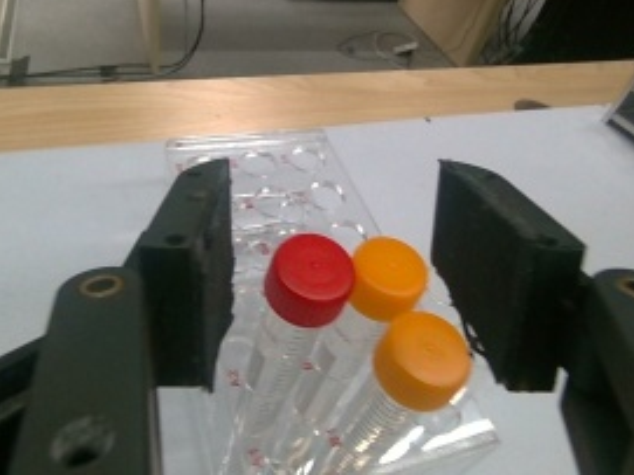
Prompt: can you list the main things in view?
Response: there are three capped tubes, a clear rack, dark gripper fingers, a white tabletop and some cables on the floor.

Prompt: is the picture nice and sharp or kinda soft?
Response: it's kinda soft and a bit blurry overall.

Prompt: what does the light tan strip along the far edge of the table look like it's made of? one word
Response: wood

Prompt: I'm curious how wide the red-capped tube at pixel x=309, y=277 is.
Response: Maybe 19 mm.

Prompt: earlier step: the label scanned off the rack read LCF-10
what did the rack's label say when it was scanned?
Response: it said LCF-10.

